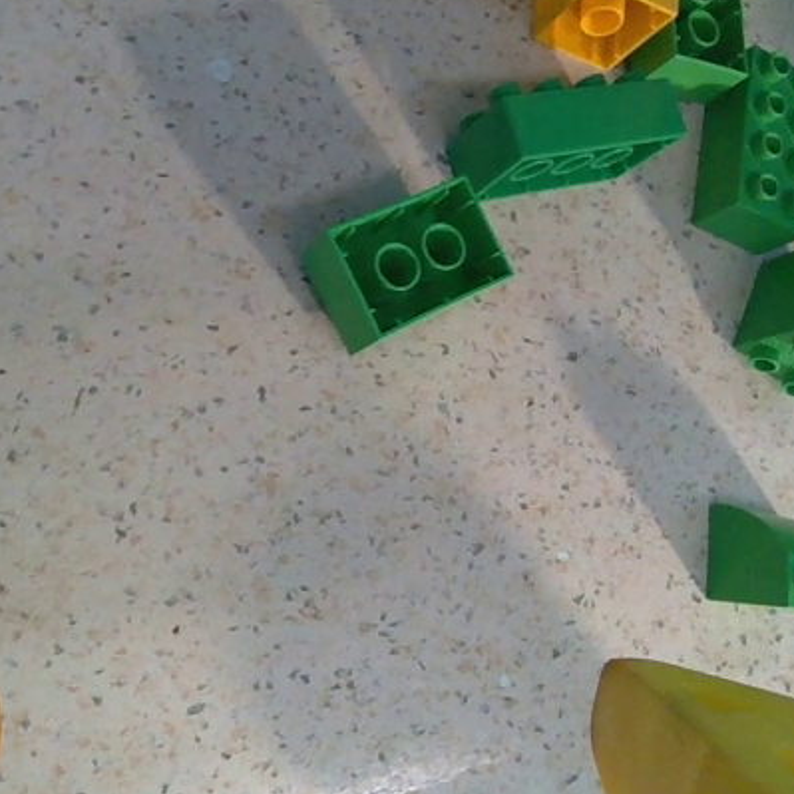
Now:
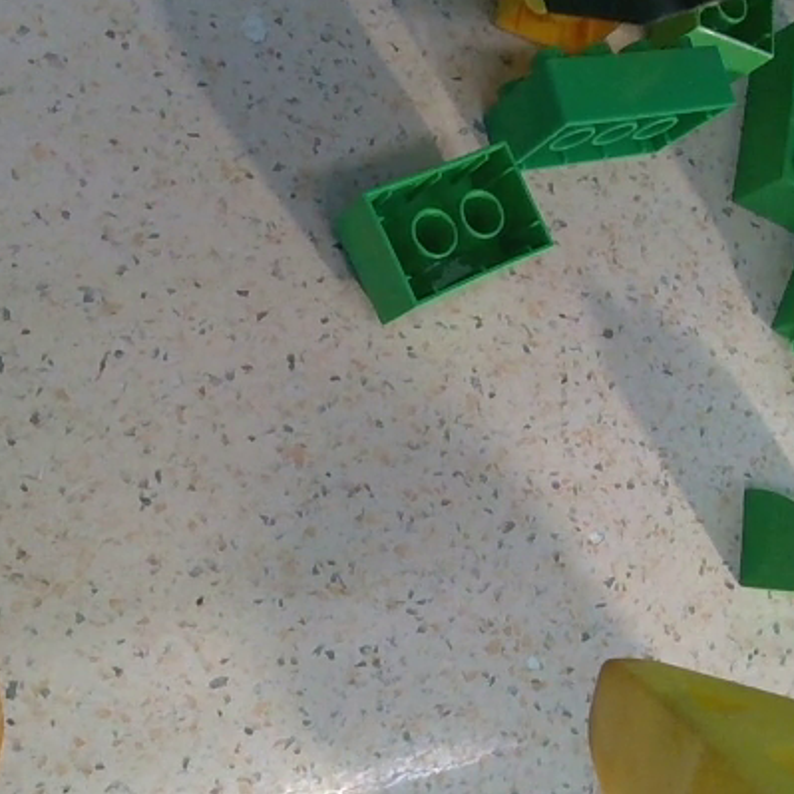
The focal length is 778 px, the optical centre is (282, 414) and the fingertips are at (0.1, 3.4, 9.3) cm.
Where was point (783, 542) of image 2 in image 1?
[746, 556]
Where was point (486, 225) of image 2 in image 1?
[448, 257]
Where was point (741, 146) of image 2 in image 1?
[699, 170]
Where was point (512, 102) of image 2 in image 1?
[472, 136]
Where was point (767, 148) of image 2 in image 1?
[723, 172]
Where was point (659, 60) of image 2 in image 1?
[613, 93]
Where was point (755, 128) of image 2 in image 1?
[711, 153]
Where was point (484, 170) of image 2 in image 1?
[445, 203]
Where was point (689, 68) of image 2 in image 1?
[642, 101]
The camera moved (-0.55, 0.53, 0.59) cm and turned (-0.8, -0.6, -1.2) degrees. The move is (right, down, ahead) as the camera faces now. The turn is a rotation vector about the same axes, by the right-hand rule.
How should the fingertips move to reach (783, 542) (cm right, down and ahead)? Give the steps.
Match in image 1: (746, 556)
Lens distortion: small
With the camera's turn undone = (746, 556) rotated by (0.8, 0.6, 1.2) degrees = (753, 555)
Parallax in x = 753 − 783 = -30 px
Pixels from centre = 753 − 282 = 471 px
Depth = (focal length × move right − pixels from centre × move ahead) / parallax = (778 × (-0.55) − 471 × 0.59) / (-30) = (-427.9 − 277.89) / (-30) = -705.79 / (-30) = 23.5 cm
Right of the camera ≈ 15.3 cm
Down from the camera ≈ 3.9 cm
From the fingertips = (right, down, depth) − fingertips = (15.3, 3.9, 23.5) − (0.1, 3.4, 9.3) = (15.2, 0.5, 14.2) cm
Is that point where the fingertips would close? no
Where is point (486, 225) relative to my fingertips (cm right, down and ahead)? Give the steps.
Match in image 1: (448, 257)
Lens distortion: small
With the camera's turn undone = (448, 257) rotated by (0.8, 0.6, 1.2) degrees = (460, 249)
Parallax in x = 460 − 486 = -26 px
Pixels from centre = 460 − 282 = 178 px
Depth = (focal length × move right − pixels from centre × move ahead) / parallax = (778 × (-0.55) − 178 × 0.59) / (-26) = (-427.9 − 105.02) / (-26) = -532.92 / (-26) = 20.5 cm
Right of the camera = (x − centre x) × depth / focal length = (486 − 282) × 20.5 / 778 = 5.4 cm
Down from the camera = (y − centre y) × depth / focal length = (225 − 414) × 20.5 / 778 = -5.0 cm
From the fingertips = (right, down, depth) − fingertips = (5.4, -5.0, 20.5) − (0.1, 3.4, 9.3) = (5.3, -8.4, 11.2) cm
Is that point where the fingertips would close? no
